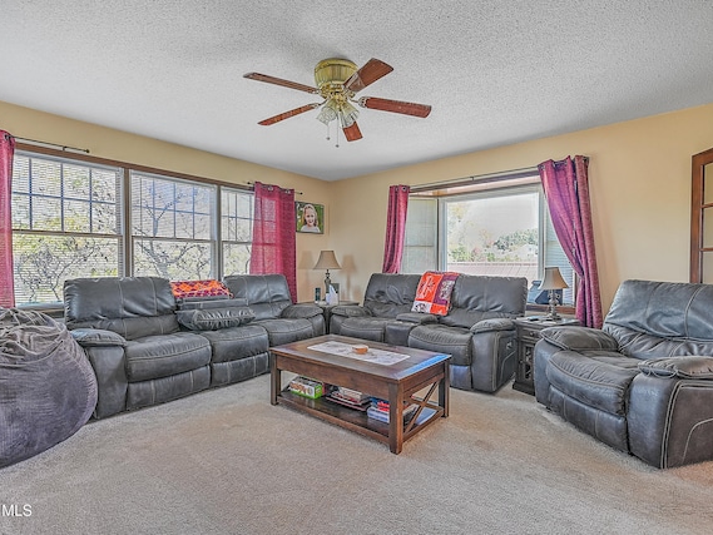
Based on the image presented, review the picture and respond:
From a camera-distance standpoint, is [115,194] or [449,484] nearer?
[449,484]

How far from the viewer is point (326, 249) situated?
599 cm

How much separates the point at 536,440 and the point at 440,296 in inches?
79.0

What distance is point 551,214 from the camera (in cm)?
374

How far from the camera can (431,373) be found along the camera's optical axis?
2.51 m

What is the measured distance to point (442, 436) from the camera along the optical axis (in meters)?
2.36

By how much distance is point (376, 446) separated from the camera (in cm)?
224

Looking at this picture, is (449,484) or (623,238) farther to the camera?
(623,238)

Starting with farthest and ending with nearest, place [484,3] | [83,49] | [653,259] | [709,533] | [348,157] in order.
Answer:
[348,157]
[653,259]
[83,49]
[484,3]
[709,533]

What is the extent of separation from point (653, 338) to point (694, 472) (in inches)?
38.6

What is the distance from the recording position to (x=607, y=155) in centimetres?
348

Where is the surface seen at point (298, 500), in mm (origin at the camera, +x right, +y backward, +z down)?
(-270, -1736, 1101)

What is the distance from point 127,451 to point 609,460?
2.80m

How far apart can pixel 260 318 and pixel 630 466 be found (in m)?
3.54

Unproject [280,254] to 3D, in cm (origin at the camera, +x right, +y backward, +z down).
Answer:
(-106, -516, -18)

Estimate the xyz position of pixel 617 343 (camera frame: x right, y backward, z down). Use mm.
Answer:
(2015, -2762, 589)

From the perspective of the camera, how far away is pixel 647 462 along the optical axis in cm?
197

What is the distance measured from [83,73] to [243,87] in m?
1.08

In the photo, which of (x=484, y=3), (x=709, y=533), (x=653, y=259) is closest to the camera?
(x=709, y=533)

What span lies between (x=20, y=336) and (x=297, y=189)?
377cm

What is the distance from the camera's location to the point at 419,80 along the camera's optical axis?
104 inches

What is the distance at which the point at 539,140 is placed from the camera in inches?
152

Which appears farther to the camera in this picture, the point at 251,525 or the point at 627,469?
the point at 627,469
